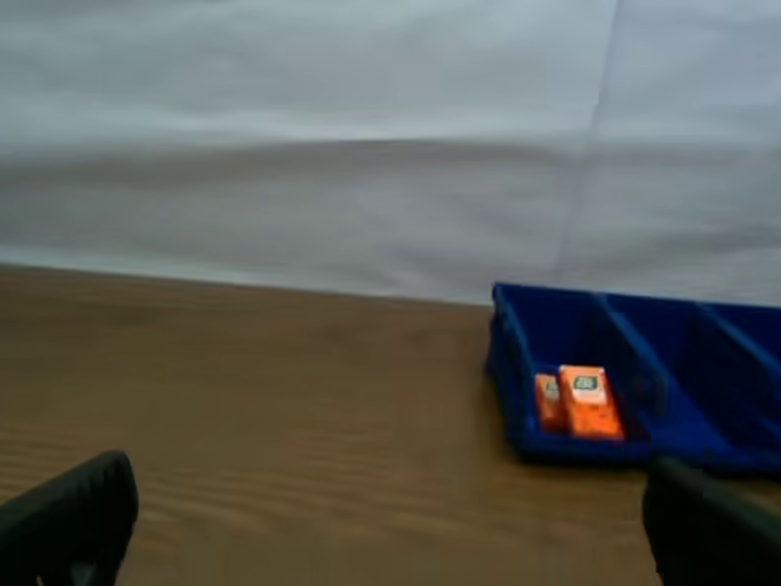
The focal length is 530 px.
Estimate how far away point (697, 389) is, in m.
0.480
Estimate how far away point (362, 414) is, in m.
0.427
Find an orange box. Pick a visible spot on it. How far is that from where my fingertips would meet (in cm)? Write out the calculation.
Where the fingertips would meet: pixel (380, 489), depth ≈ 9.6 cm
Orange box: pixel (594, 422), depth ≈ 38.5 cm
Forward = object depth - fingertip depth = 38.5 - 9.6 = 28.9 cm
Right of the fingertips ≈ 15.8 cm
Down from the fingertips ≈ 5.8 cm
Total distance = √(forward² + right² + down²) = √(28.9² + 15.8² + 5.8²) = 33.4 cm
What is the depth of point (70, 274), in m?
0.609
